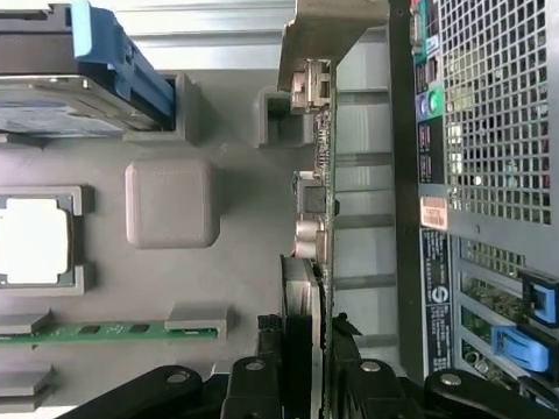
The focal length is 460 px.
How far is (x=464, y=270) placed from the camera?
268mm

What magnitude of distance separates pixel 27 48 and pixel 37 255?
6.61 inches

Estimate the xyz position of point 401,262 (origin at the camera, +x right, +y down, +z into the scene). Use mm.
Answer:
(76, 33, 285)

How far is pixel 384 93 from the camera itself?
0.29 m

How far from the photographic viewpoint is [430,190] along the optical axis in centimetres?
26.2

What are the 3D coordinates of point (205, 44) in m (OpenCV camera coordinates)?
(-0.047, -0.104, 0.286)

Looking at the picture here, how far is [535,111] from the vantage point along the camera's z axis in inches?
6.32

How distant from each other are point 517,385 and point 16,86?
214 mm

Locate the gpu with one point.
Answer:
[319,157]

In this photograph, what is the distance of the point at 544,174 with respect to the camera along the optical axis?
157 millimetres

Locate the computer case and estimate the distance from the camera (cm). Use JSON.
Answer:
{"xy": [494, 80], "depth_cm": 18.8}

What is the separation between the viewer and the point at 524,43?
0.540 feet

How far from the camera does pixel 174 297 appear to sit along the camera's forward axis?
29.0cm

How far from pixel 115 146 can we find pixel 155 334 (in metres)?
0.12

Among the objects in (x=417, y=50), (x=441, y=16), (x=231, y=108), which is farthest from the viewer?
(x=231, y=108)

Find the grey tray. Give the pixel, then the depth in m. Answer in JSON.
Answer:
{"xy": [225, 115], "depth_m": 0.284}

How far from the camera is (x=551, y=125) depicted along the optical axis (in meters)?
0.15

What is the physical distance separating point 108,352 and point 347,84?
225 mm

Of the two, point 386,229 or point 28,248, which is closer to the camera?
point 28,248
